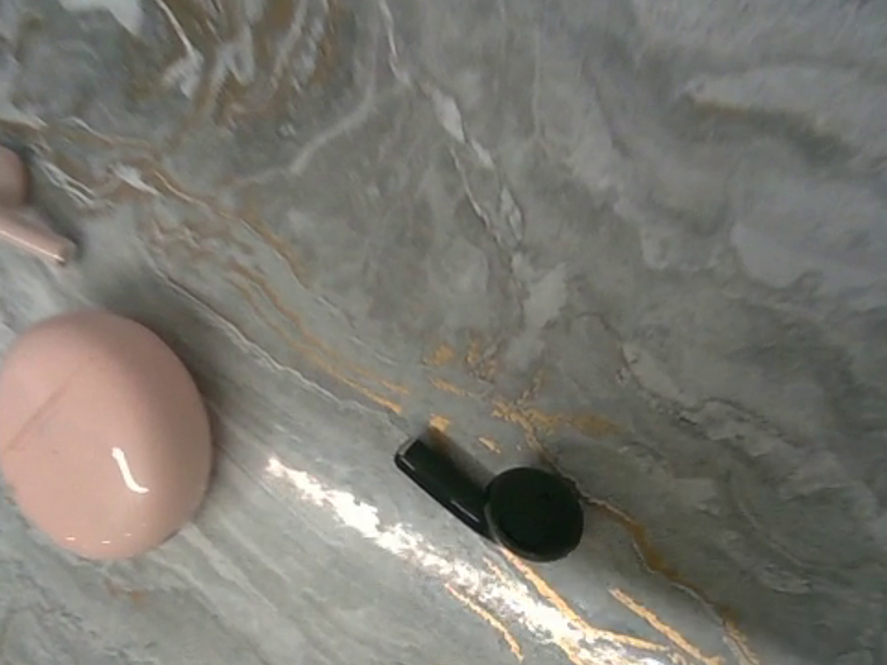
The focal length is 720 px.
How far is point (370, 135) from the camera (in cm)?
11.7
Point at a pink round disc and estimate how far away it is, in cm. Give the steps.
Location: (98, 412)
Endpoints: (47, 320), (153, 546)
Apparent span = √((153 - 47)² + (546 - 320)²) = 250 px
True span ≈ 4.7 cm
Distance from the camera = focal length · true span / apparent span = 720 · 4.7 / 250 = 13.5 cm
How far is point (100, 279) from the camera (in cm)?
15.0
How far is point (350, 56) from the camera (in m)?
0.116
